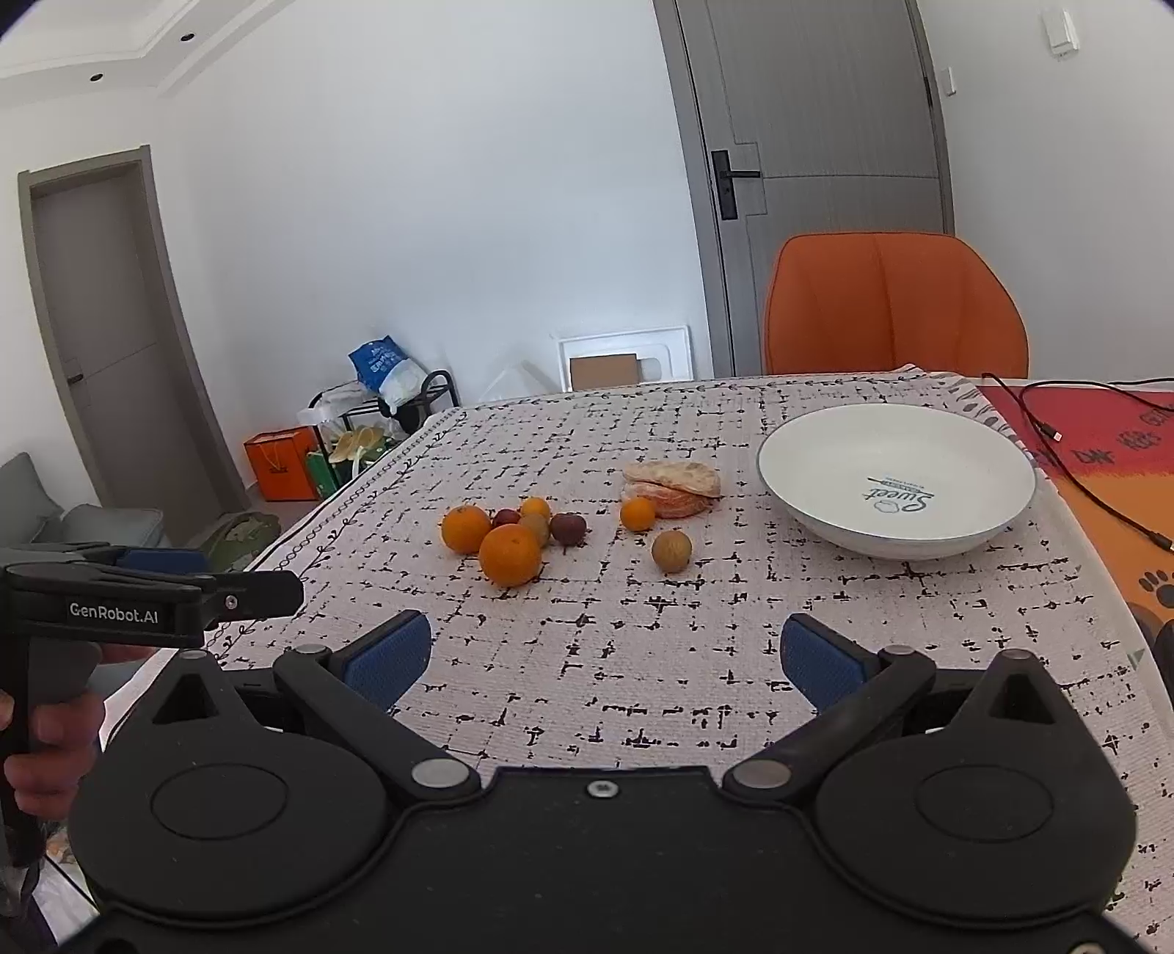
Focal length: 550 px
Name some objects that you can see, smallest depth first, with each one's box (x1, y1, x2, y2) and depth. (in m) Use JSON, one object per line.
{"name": "brown round fruit", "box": [652, 530, 692, 574], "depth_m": 0.339}
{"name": "orange fruit", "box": [478, 524, 542, 588], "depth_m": 0.349}
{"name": "white bowl", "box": [758, 403, 1036, 561], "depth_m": 0.373}
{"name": "brown round fruit", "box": [550, 513, 588, 547], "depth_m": 0.386}
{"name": "orange fruit", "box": [620, 496, 656, 533], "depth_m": 0.387}
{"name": "brown round fruit", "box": [519, 513, 550, 547], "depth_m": 0.389}
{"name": "orange fruit", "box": [440, 505, 491, 555], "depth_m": 0.395}
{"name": "black cable", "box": [983, 372, 1174, 552], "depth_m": 0.401}
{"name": "orange chair", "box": [764, 233, 1029, 378], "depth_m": 0.799}
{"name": "gray door", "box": [675, 0, 949, 375], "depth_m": 1.355}
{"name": "cardboard box", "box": [569, 353, 641, 391], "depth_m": 1.896}
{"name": "blue plastic bag", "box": [349, 336, 426, 408], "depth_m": 1.941}
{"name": "orange box", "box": [244, 427, 319, 501], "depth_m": 2.320}

